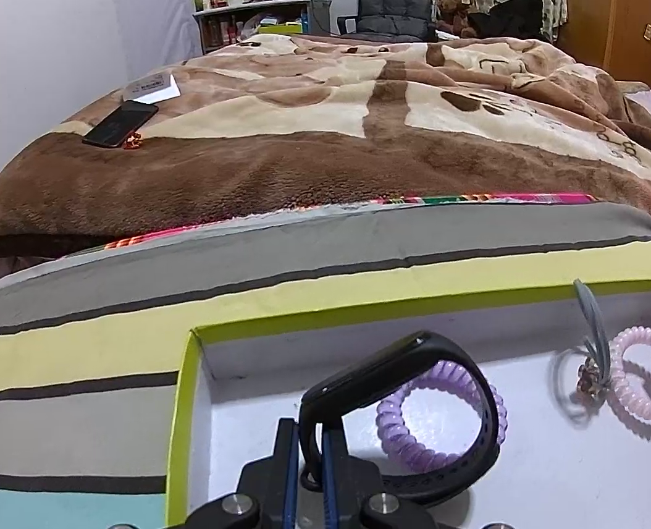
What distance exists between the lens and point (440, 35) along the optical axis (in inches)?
70.05

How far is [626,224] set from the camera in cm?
25.9

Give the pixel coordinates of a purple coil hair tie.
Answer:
(437, 444)

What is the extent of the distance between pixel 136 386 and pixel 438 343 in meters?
0.133

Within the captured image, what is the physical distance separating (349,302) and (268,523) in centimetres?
13.4

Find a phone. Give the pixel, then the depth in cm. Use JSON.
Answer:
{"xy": [122, 124], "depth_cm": 58.8}

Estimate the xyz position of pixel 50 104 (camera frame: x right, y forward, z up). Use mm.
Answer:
(-1050, 1119, 693)

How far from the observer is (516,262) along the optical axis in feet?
0.700

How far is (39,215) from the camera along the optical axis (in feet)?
1.432

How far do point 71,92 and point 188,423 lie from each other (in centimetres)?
168.7

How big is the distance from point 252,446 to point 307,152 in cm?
37.2

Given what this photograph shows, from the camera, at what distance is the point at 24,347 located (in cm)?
17.0

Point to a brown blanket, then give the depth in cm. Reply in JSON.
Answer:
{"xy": [314, 154], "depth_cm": 44.1}

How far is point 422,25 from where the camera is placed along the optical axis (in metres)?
1.885

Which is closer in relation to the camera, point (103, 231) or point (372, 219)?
point (372, 219)

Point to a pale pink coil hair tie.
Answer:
[641,401]

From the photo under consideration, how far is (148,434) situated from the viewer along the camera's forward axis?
136mm

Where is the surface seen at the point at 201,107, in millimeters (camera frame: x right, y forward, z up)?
(-226, 651, 304)

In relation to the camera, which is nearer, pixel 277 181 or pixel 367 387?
pixel 367 387

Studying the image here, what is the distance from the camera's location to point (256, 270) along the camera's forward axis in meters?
0.210

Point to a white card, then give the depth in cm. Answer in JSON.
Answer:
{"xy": [153, 87], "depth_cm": 68.8}

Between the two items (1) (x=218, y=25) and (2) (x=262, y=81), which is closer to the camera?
(2) (x=262, y=81)

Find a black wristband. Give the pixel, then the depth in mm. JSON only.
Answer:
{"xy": [462, 395], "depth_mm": 145}
